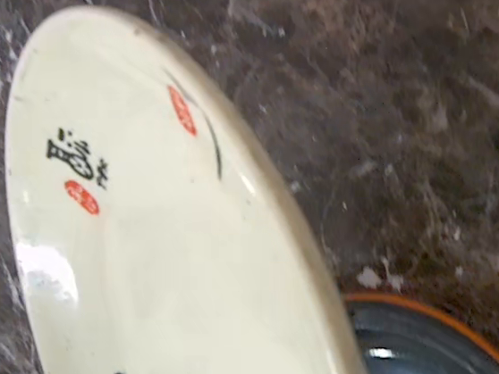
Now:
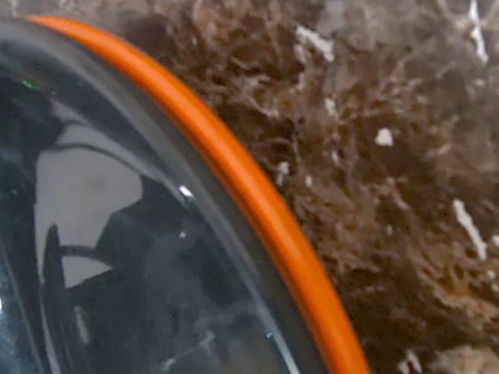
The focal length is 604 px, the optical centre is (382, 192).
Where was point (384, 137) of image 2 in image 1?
out of view
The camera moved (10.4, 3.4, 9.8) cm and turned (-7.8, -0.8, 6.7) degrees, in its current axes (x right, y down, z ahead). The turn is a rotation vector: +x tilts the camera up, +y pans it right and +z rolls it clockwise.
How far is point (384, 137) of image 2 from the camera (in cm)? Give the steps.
In image 1: out of view, so can't triangulate
Depth by eye ≈ 10.4 cm
